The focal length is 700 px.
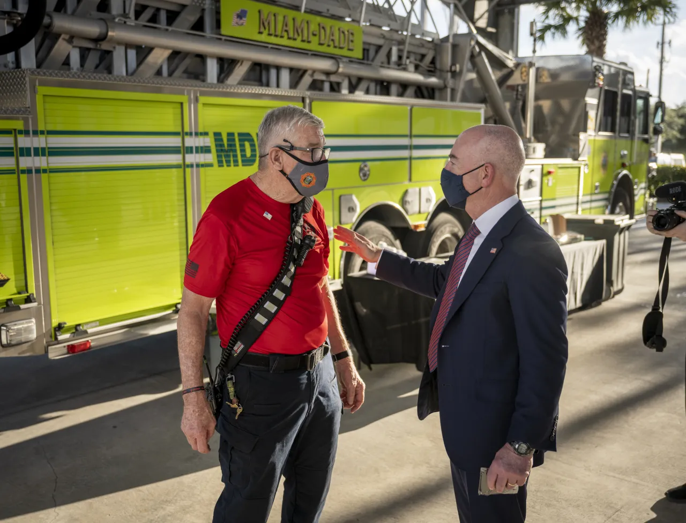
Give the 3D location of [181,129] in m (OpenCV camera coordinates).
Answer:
(-1.15, -0.94, 5.00)

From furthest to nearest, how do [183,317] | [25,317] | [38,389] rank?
[38,389], [25,317], [183,317]

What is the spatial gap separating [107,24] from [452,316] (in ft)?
11.8

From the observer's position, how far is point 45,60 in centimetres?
460

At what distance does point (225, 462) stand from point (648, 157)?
39.6 ft

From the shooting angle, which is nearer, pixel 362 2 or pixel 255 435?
pixel 255 435

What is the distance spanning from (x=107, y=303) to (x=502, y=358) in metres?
3.19

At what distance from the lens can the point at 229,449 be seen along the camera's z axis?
2.44 m

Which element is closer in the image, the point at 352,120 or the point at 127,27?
the point at 127,27

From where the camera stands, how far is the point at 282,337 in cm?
245

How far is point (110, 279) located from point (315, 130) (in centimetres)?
260

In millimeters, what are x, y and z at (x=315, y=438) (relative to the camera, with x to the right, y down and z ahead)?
(-102, 653, 2598)

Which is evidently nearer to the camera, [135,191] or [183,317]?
[183,317]

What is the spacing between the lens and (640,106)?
1180cm

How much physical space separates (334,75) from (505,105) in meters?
3.20

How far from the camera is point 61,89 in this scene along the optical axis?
4273 millimetres

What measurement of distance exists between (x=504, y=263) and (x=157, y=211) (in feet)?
10.8

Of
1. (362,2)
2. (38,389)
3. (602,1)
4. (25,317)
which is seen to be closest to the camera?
(25,317)

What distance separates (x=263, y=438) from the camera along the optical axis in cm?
241

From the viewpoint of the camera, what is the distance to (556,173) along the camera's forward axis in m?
9.39

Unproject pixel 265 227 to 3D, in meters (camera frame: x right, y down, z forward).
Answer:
(-0.27, -0.12, 2.46)

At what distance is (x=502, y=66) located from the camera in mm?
9281

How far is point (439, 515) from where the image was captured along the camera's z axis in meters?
3.63
